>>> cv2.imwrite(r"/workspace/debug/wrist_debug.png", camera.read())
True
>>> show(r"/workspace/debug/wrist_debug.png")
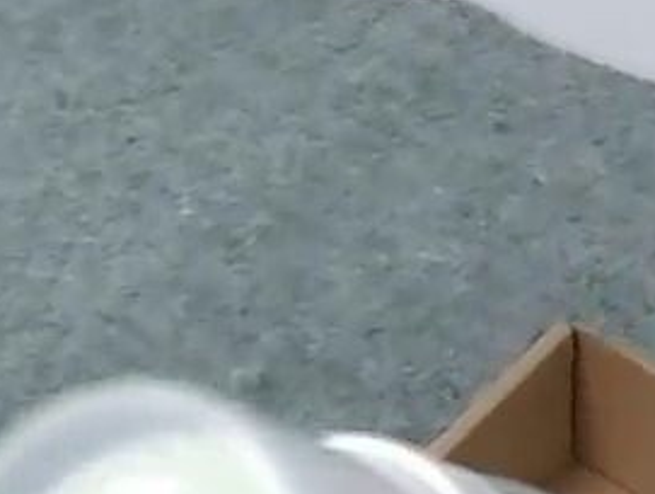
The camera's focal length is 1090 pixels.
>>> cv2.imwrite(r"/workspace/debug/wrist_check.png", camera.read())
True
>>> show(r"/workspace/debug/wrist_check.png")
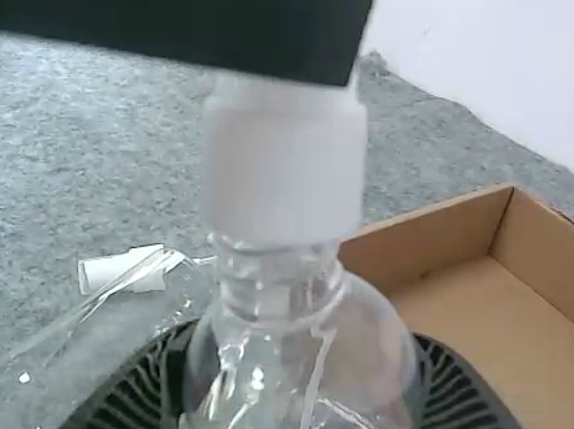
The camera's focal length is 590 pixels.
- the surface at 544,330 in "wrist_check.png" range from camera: 32 cm
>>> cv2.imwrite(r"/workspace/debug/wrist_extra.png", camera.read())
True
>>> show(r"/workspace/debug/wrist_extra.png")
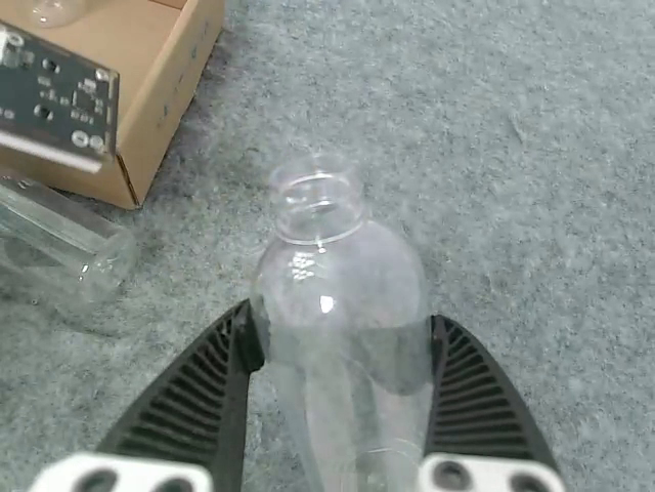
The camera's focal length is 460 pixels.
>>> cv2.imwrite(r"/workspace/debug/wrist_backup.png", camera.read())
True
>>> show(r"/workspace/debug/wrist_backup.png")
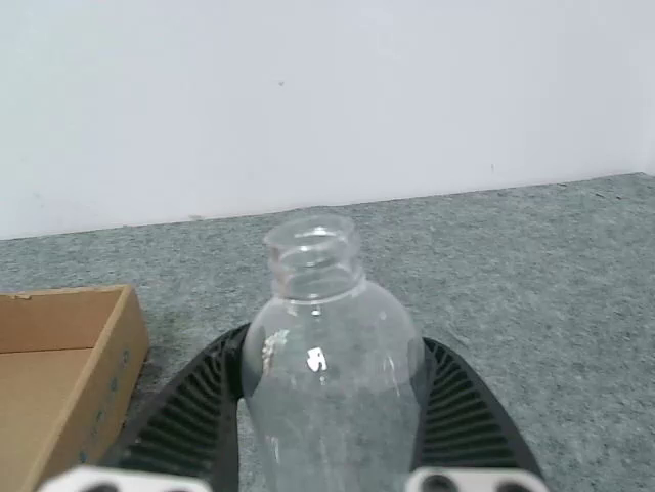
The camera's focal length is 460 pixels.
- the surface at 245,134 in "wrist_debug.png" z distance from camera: 40 cm
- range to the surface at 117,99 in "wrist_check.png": 46 cm
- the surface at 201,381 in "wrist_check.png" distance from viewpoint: 11 cm
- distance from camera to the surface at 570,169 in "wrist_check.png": 48 cm
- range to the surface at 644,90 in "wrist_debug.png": 40 cm
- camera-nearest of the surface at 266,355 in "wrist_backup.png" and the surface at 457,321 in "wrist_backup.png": the surface at 266,355 in "wrist_backup.png"
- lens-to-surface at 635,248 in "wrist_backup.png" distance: 42 cm
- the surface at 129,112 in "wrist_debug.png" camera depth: 42 cm
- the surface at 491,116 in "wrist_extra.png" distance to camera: 34 cm
